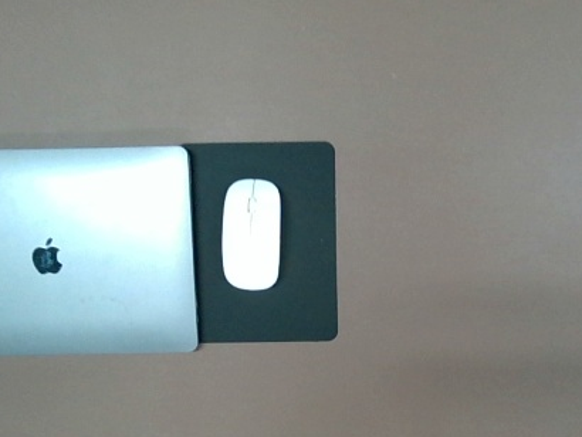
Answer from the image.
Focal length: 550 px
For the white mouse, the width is 2.3 inches.
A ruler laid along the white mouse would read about 4.5 inches.
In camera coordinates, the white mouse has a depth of 21.9 inches.
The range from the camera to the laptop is 22.1 inches.
